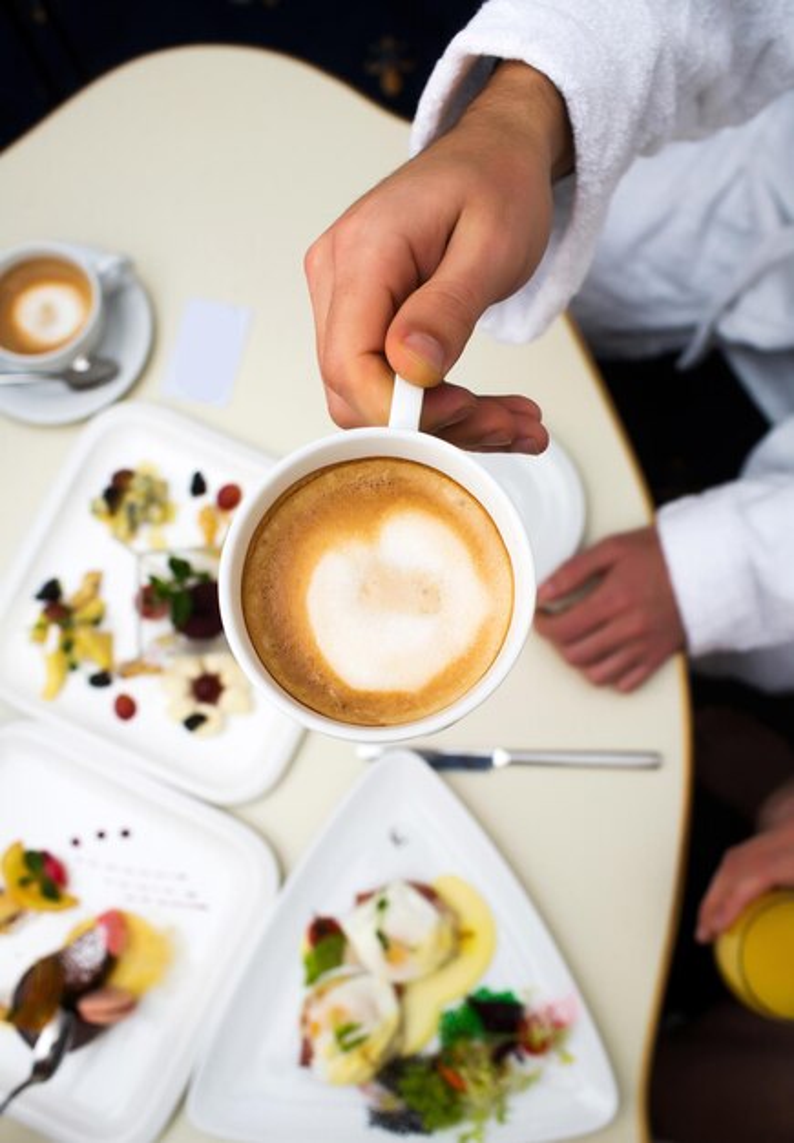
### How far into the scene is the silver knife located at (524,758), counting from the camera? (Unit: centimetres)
79.0cm.

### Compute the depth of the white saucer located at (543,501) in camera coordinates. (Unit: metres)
0.809m.

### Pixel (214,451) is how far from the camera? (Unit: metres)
0.837m.

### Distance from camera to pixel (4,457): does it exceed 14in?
Yes.

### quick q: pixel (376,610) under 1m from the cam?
Yes.

